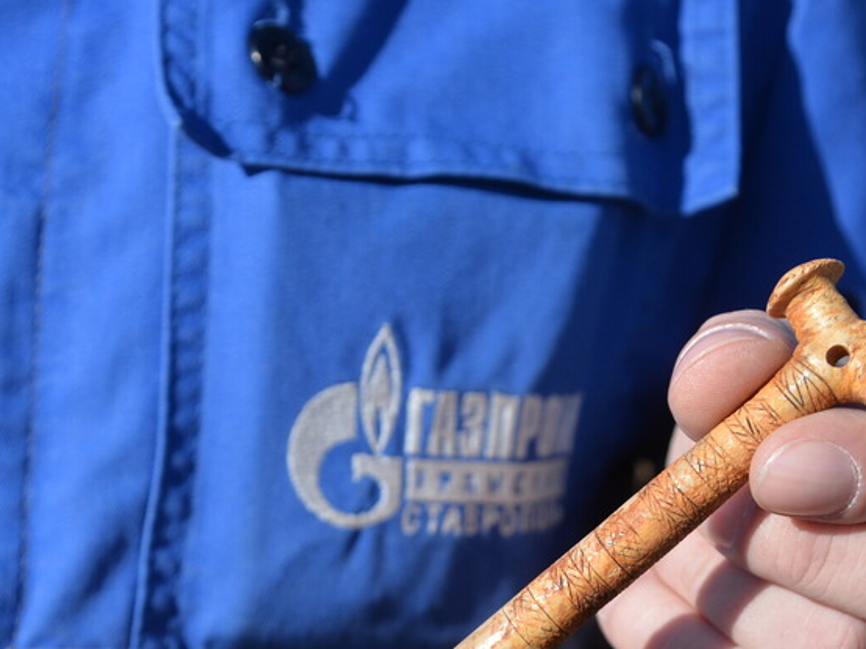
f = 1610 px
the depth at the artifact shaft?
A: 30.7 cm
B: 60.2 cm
A
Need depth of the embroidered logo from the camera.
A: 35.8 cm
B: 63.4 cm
A
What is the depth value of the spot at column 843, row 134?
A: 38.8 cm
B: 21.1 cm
A
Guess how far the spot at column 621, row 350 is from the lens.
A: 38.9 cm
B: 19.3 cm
A
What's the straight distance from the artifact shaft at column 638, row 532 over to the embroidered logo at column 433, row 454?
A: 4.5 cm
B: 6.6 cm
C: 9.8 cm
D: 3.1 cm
B
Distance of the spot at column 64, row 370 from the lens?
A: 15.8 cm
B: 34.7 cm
B
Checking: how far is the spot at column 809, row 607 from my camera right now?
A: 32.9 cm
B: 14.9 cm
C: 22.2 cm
A
